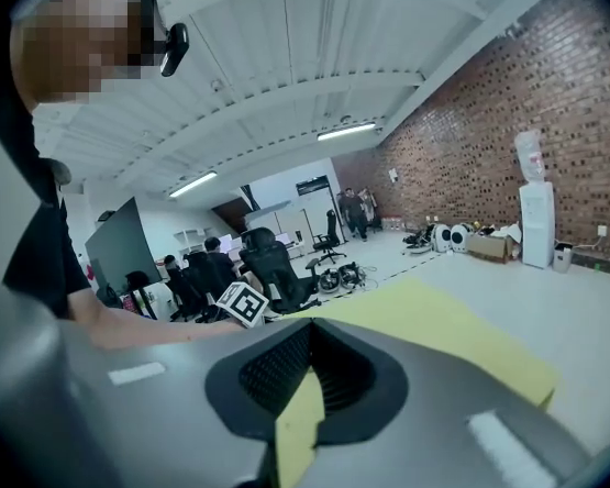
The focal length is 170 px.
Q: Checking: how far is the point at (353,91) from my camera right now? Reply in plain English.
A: I'd estimate 2.02m.
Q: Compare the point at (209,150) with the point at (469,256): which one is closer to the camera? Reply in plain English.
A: Closer: the point at (469,256)
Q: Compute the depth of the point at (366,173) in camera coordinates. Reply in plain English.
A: Estimated at 5.01m.
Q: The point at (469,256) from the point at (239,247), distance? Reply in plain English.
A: About 3.61m.
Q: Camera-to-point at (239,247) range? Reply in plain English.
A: The camera is 2.90m from the point at (239,247).
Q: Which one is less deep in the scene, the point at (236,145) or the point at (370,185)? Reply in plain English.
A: The point at (236,145) is closer to the camera.
